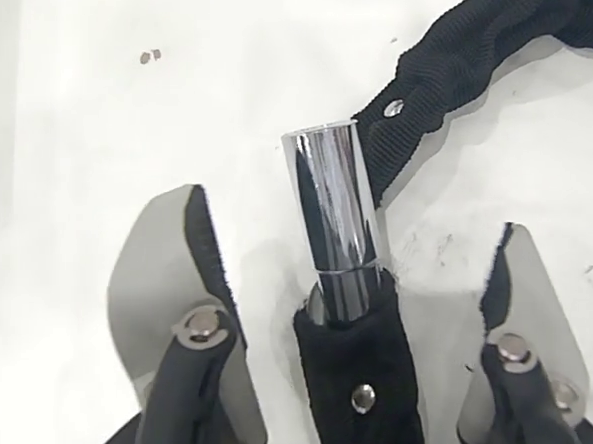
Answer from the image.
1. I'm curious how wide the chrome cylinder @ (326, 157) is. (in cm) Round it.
Around 2 centimetres.
